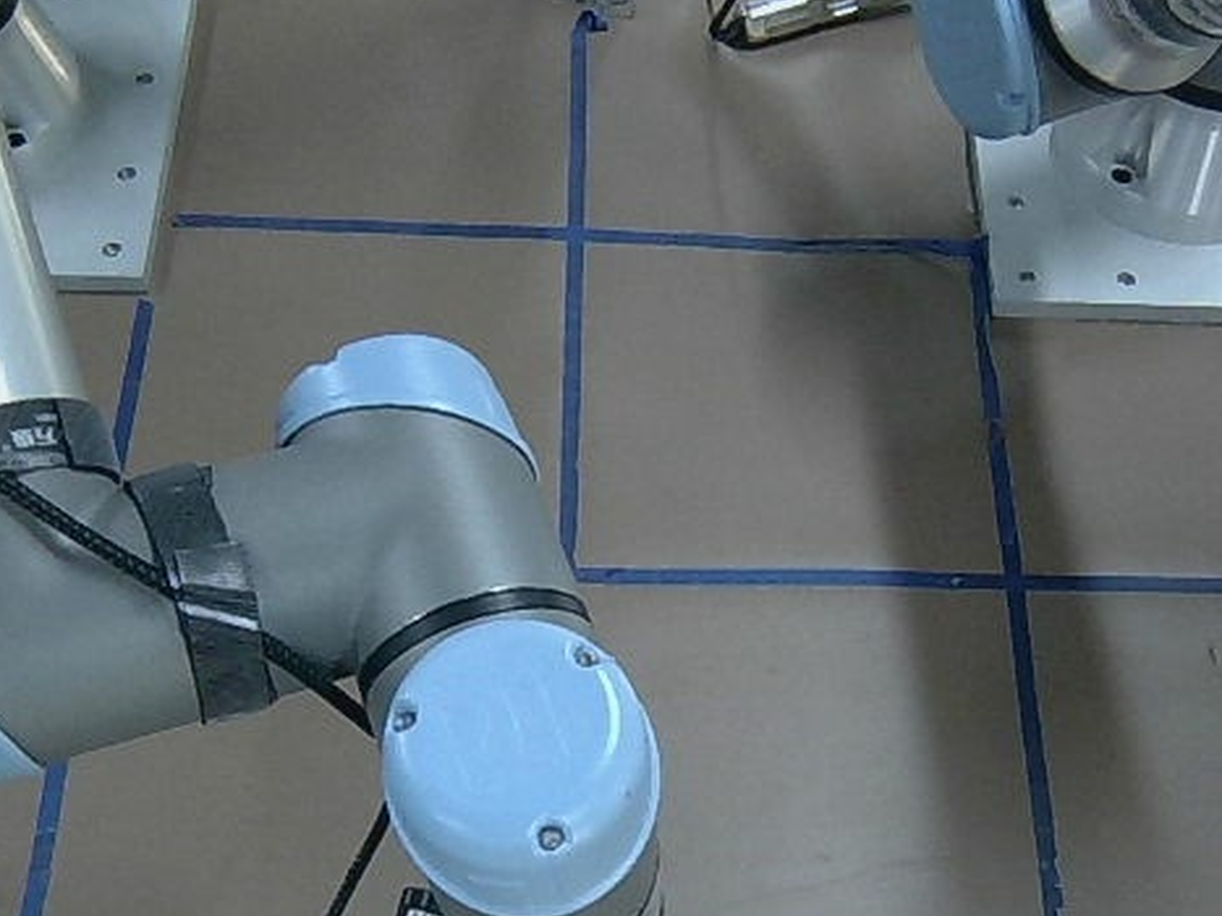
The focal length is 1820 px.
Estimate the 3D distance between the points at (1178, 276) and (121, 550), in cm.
74.4
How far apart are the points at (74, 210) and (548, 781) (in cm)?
72.7
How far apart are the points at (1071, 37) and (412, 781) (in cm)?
57.0
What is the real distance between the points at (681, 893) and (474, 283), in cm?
40.7
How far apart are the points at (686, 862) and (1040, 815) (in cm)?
17.8
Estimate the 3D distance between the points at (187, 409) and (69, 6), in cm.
32.3
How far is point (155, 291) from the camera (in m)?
1.051
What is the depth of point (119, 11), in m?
1.150
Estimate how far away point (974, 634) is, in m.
0.965
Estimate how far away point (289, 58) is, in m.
1.156
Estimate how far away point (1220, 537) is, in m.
1.003
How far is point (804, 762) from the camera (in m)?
0.921
